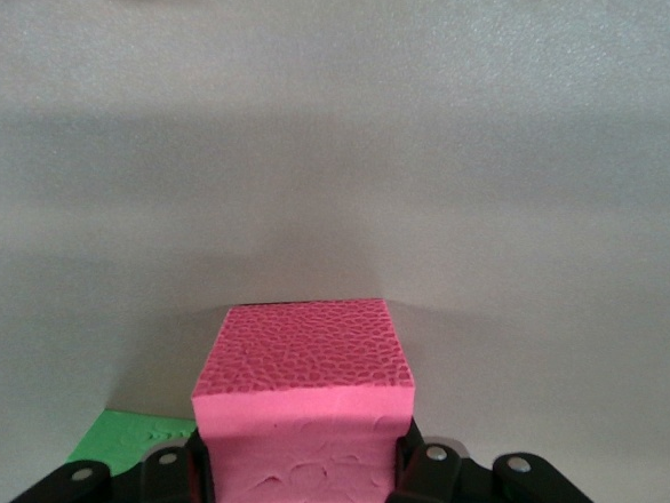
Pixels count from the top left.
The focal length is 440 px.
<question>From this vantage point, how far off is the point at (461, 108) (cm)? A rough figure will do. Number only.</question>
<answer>15</answer>
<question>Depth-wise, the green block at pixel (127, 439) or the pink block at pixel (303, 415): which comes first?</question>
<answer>pink block</answer>
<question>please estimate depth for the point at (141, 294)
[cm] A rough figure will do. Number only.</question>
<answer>17</answer>
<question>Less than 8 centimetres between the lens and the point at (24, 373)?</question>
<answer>No</answer>
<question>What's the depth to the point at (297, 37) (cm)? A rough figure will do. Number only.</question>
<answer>14</answer>
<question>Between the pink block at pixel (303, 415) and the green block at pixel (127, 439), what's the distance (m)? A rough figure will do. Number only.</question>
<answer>0.10</answer>
